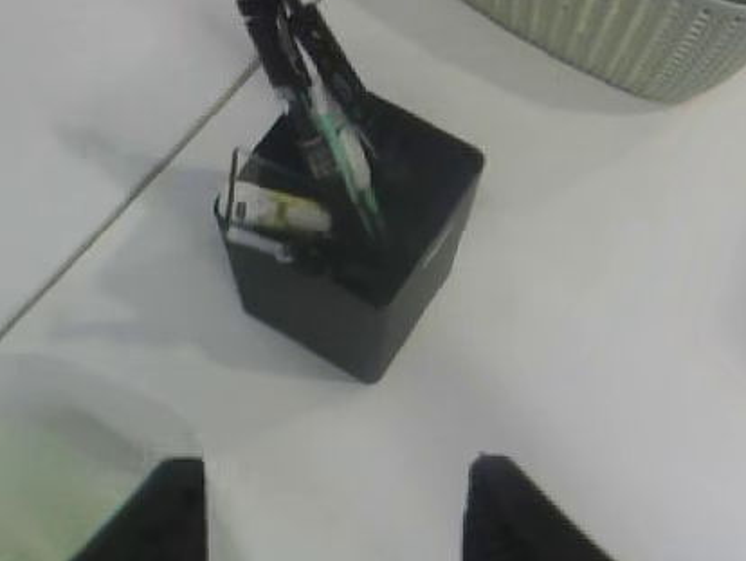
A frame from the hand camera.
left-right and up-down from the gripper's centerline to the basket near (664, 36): right 14.7 cm, up 3.4 cm
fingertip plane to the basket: 30.4 cm
